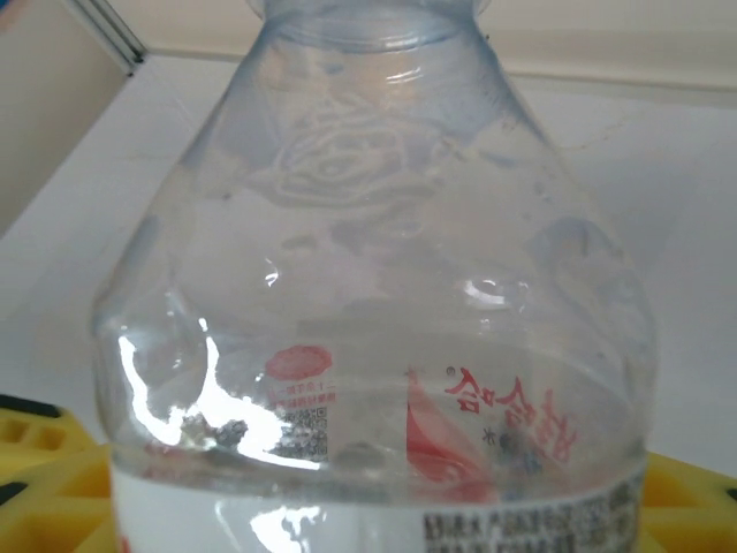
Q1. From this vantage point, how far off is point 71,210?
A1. 22.0 inches

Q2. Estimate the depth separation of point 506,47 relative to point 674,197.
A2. 3.9 inches

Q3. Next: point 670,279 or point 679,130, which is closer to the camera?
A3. point 670,279

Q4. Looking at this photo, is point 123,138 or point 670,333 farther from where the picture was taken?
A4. point 123,138

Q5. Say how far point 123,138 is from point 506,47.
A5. 19.1 inches

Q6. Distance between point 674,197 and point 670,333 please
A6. 4.4 inches

